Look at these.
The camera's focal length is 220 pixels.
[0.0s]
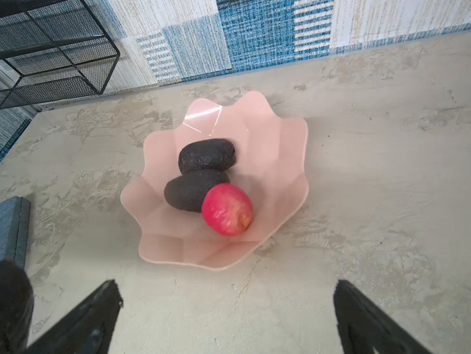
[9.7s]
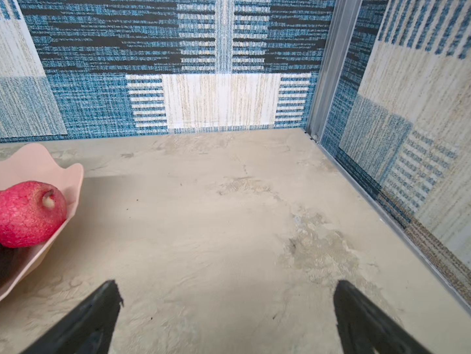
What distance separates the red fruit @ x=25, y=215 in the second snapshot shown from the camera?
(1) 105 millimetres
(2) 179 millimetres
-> (2) 179 millimetres
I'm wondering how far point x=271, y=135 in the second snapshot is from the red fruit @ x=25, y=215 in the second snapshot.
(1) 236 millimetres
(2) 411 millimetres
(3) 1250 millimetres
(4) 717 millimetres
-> (2) 411 millimetres
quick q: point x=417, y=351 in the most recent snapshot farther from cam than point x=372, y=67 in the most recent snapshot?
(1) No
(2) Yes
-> (1) No
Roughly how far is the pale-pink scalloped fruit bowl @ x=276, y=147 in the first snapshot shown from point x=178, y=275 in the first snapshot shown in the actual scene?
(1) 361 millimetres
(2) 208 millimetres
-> (2) 208 millimetres
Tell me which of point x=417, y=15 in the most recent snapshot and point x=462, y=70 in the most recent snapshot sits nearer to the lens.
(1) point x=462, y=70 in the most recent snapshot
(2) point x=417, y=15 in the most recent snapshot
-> (1) point x=462, y=70 in the most recent snapshot
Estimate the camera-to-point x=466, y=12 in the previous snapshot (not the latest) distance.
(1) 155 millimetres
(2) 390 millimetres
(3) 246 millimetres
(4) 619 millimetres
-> (2) 390 millimetres
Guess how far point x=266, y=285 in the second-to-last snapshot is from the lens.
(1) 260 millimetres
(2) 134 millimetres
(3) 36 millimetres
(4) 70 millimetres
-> (1) 260 millimetres
